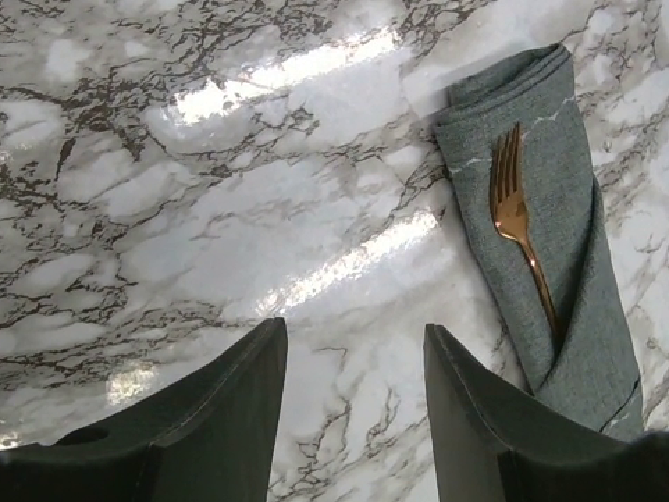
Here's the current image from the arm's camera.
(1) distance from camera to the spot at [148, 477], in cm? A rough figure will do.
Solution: about 6cm
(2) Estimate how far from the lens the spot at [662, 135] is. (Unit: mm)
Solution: about 352mm
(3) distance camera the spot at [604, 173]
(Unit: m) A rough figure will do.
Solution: about 0.33m
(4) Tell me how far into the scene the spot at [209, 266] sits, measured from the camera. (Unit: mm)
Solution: about 222mm
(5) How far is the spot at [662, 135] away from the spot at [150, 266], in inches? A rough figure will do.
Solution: about 13in
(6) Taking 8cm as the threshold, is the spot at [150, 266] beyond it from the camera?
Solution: yep
